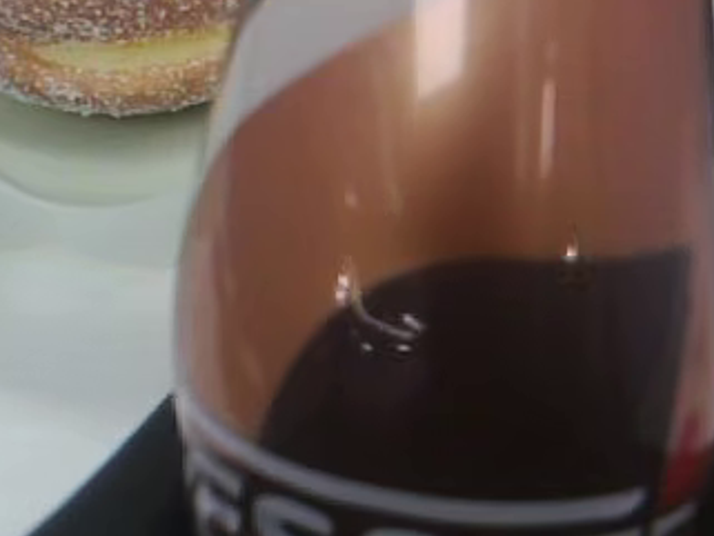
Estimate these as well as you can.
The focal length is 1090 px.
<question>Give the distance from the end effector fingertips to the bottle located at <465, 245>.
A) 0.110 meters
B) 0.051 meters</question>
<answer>B) 0.051 meters</answer>
